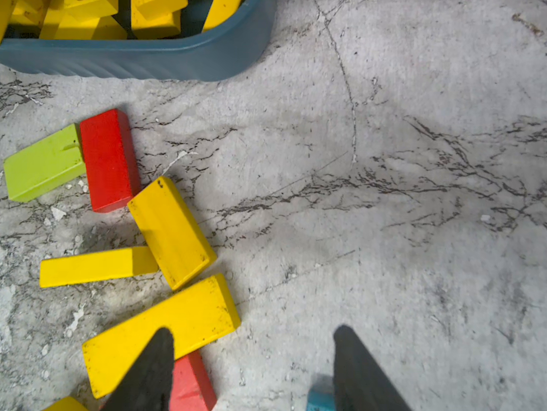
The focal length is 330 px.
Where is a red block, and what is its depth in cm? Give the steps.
Location: (111, 168)
Endpoints: (101, 113), (118, 208)
Span in the image = sqrt((118 - 101)**2 + (208 - 113)**2) = 97 px
True span ~ 6.2 cm
Distance from the camera = focal length * true span / span in the image = 330 * 6.2 / 97 = 21.1 cm
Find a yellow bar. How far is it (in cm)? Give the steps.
Location: (198, 313)
Endpoints: (87, 370), (232, 299)
Span in the image = sqrt((232 - 87)**2 + (370 - 299)**2) = 161 px
True span ~ 9.3 cm
Distance from the camera = focal length * true span / span in the image = 330 * 9.3 / 161 = 19.1 cm
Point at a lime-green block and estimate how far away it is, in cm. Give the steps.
Location: (48, 164)
Endpoints: (7, 185), (80, 147)
Span in the image = sqrt((80 - 7)**2 + (185 - 147)**2) = 82 px
True span ~ 5.9 cm
Distance from the camera = focal length * true span / span in the image = 330 * 5.9 / 82 = 23.7 cm
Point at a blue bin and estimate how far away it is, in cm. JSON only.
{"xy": [201, 56], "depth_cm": 17.6}
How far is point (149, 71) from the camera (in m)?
0.212
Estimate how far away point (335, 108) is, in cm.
21.2
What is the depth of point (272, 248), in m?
0.202
